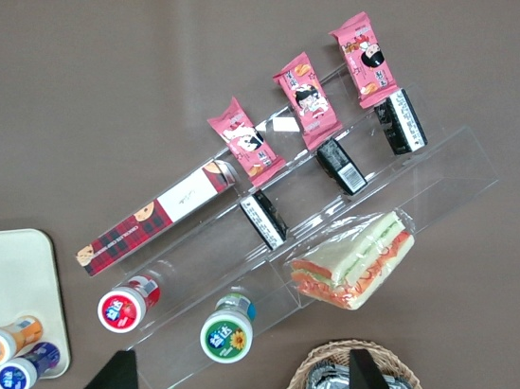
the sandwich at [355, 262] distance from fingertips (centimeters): 23
